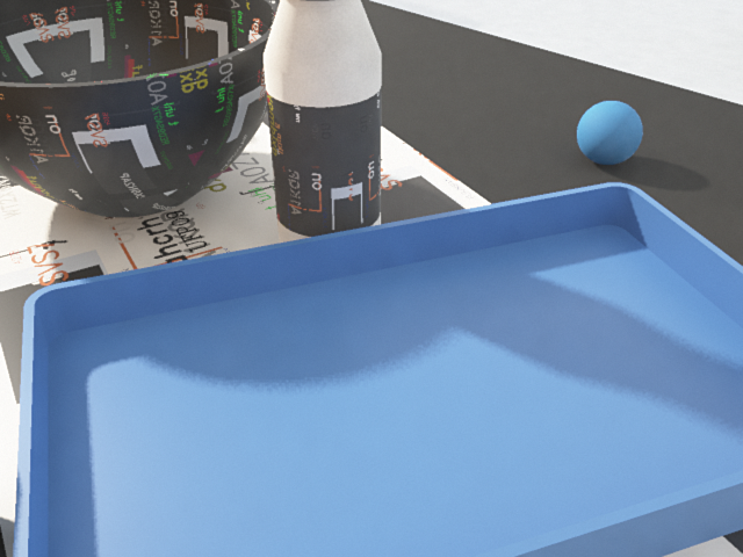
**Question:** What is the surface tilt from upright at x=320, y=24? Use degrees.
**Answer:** 22

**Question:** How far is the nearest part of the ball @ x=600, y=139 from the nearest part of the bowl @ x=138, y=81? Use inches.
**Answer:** 6.1

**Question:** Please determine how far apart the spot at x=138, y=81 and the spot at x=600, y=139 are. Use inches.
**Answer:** 8.8

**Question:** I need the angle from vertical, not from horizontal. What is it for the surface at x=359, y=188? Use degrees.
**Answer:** 0

